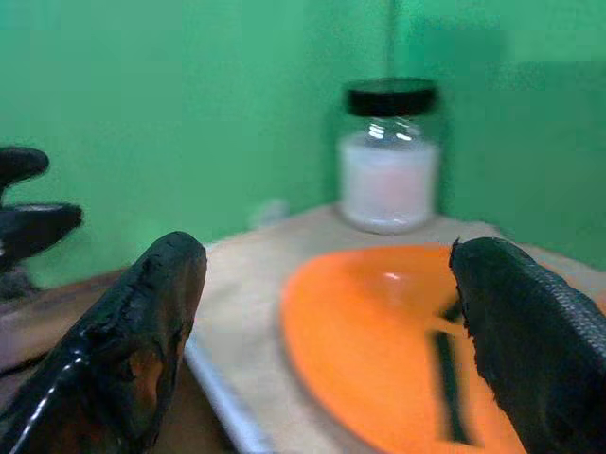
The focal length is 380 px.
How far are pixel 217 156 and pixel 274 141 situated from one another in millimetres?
71

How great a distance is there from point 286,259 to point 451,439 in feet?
0.785

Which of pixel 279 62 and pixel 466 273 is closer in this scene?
pixel 466 273

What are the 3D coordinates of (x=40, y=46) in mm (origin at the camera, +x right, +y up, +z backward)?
(-229, 154, -334)

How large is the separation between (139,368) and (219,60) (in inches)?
15.65

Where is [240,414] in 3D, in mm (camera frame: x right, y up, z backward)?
(-42, -129, -256)

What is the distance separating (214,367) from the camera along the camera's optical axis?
11.54 inches

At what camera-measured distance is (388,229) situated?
0.450 m

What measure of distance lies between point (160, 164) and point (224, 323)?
191mm

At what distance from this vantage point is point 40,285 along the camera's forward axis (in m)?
0.404

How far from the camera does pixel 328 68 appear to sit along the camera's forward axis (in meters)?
0.459

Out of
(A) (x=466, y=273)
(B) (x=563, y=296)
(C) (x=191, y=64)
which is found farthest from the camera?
(C) (x=191, y=64)

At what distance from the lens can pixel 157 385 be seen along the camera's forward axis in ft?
0.227

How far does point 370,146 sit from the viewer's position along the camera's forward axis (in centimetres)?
42.0

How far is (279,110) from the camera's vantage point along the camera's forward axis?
45.1cm

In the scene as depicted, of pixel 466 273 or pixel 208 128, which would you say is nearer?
pixel 466 273

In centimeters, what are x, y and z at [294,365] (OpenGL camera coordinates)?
(-0.6, -10.7, -28.6)

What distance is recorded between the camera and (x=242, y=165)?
454 mm

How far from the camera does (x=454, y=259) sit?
0.098 m

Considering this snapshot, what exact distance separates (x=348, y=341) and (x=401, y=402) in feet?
0.203

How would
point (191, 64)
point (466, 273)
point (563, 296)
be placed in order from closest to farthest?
point (563, 296), point (466, 273), point (191, 64)

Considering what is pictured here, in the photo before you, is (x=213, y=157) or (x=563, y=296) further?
(x=213, y=157)

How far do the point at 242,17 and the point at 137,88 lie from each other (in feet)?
0.433
